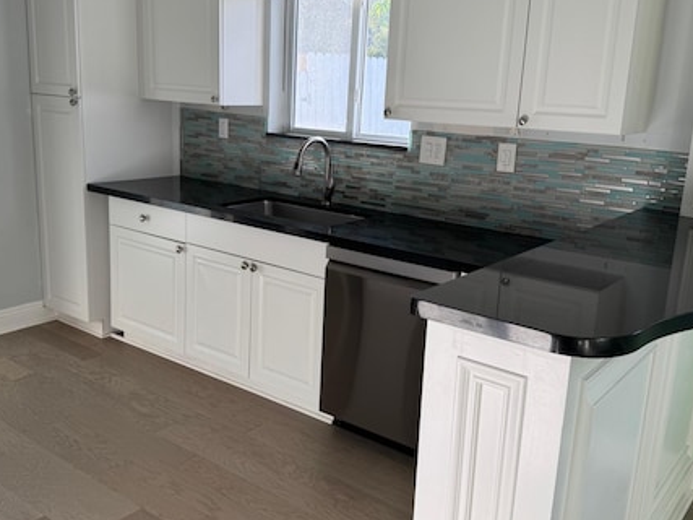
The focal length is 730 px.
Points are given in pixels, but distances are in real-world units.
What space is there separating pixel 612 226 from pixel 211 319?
1812mm

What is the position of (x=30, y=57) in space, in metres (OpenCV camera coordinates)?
(-1.68, -1.07, 3.82)

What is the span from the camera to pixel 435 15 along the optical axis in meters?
2.72

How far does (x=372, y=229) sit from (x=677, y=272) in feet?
4.29

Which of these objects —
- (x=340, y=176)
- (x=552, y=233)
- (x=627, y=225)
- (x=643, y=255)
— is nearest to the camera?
(x=643, y=255)

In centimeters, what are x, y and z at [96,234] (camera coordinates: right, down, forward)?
(-132, -13, 382)

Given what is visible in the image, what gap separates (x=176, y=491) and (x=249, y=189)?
5.65 ft

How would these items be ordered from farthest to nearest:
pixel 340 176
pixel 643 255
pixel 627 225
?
pixel 340 176, pixel 627 225, pixel 643 255

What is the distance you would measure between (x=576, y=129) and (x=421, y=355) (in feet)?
3.12

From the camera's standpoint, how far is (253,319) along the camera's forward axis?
10.6 ft

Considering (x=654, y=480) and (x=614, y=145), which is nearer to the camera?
(x=654, y=480)

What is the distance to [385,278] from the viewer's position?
273cm

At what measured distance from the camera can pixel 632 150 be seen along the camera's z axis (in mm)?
2725

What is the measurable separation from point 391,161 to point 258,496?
60.8 inches

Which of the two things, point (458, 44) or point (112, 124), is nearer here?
point (458, 44)

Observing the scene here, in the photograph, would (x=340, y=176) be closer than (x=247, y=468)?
No

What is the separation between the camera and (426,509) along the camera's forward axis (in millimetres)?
1658

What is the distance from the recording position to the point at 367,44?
342 cm

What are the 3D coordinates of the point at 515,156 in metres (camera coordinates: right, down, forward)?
(0.67, -0.41, 2.97)

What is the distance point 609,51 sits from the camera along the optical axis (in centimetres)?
243

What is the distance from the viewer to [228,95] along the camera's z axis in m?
3.50

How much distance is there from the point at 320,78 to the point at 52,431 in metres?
2.03

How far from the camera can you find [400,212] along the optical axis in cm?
331
